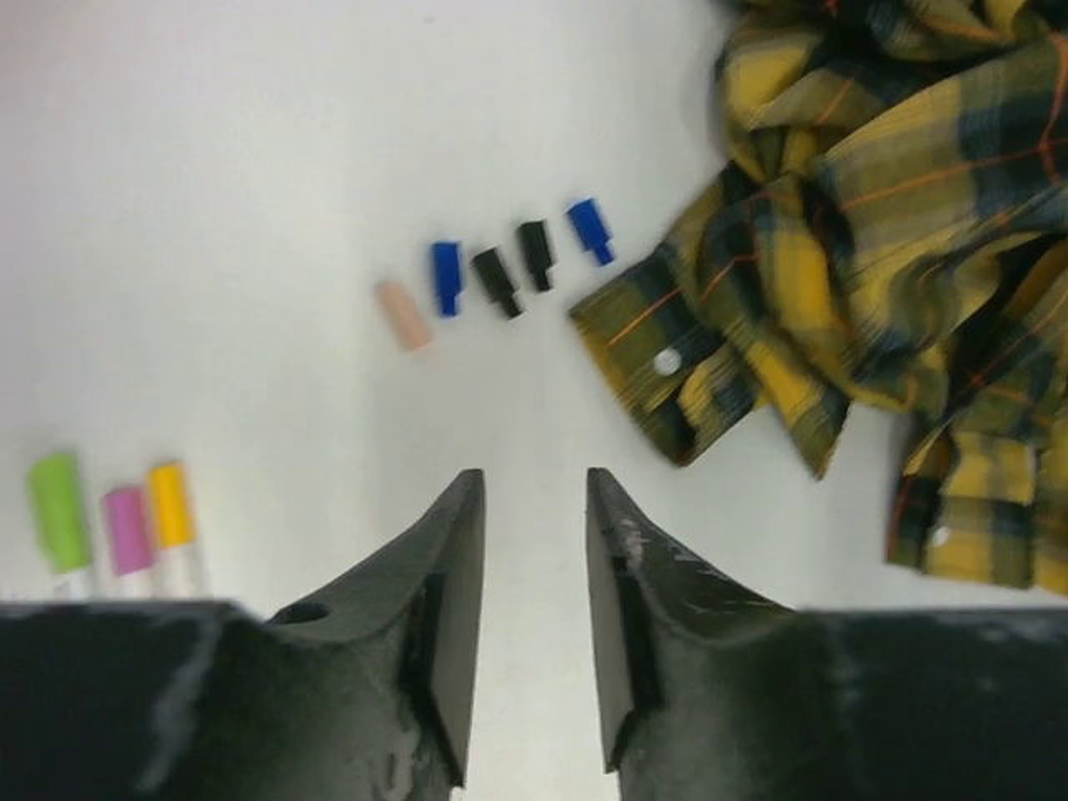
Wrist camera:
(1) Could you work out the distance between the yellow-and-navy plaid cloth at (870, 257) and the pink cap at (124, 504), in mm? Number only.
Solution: 323
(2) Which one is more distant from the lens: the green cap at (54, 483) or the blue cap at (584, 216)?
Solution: blue cap
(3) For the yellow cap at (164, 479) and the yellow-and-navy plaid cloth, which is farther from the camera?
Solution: yellow-and-navy plaid cloth
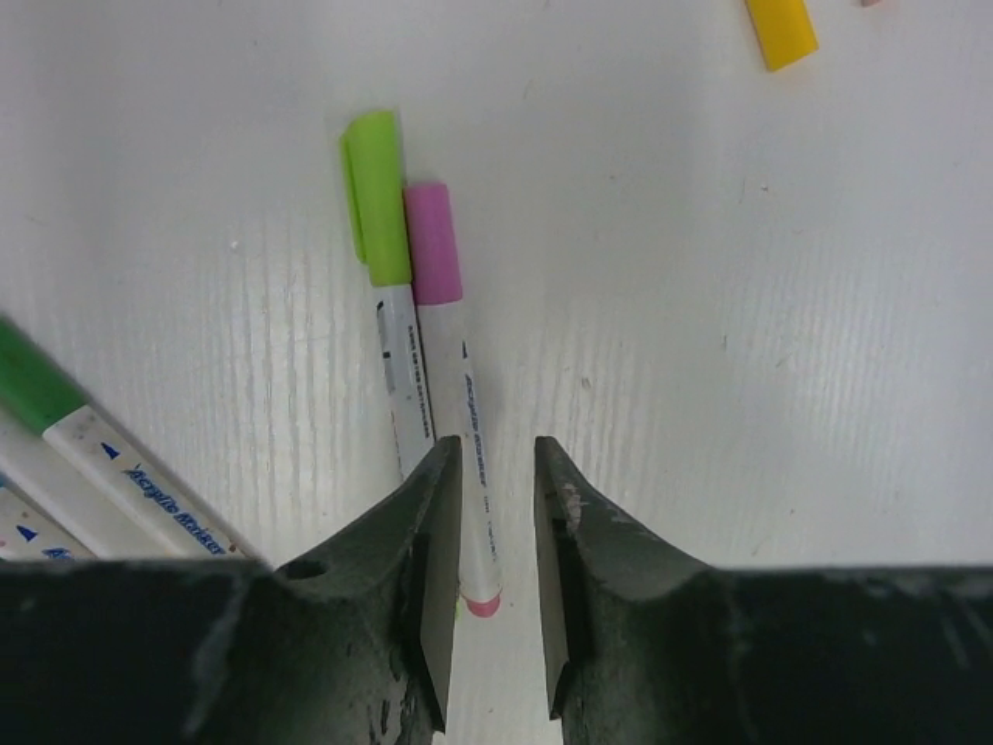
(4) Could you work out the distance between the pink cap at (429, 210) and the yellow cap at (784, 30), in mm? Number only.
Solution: 106
